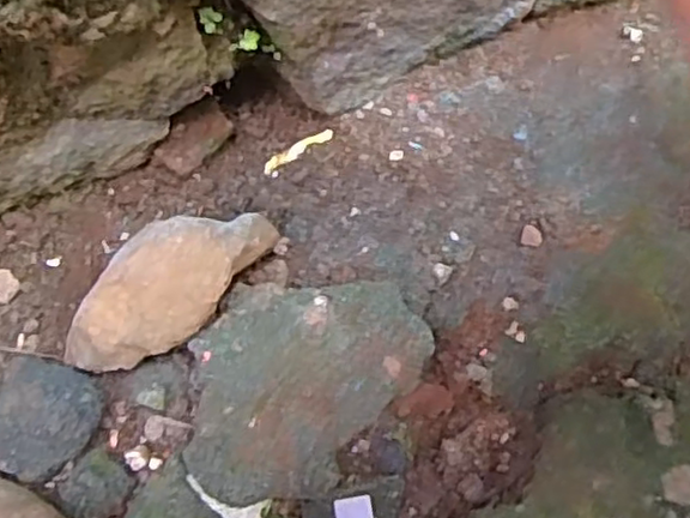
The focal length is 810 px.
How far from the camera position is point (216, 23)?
0.459m

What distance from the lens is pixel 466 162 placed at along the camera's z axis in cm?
56.1

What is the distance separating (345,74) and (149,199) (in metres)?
0.159

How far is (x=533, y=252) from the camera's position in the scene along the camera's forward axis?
1.796 ft

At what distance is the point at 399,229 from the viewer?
53.7 cm

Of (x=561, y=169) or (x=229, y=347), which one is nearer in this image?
(x=229, y=347)

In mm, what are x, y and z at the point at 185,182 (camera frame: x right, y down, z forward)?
(-109, -52, 552)

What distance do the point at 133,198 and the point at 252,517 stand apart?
0.745 feet

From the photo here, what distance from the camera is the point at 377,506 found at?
51.4 centimetres

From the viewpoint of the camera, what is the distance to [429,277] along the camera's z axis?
0.534 m

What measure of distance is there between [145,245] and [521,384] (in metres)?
0.255

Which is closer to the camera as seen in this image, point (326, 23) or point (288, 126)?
point (326, 23)

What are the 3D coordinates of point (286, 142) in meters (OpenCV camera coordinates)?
(-0.041, -0.082, 0.569)

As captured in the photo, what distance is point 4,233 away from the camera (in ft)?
1.764

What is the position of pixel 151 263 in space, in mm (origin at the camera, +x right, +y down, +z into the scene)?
(-112, 2, 466)

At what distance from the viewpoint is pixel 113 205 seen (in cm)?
55.6

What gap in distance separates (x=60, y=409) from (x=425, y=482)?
232mm

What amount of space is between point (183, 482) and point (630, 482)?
273 mm

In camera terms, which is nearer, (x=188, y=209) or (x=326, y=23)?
(x=326, y=23)

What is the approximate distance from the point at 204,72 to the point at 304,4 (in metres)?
0.074

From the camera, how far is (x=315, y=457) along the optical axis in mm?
489
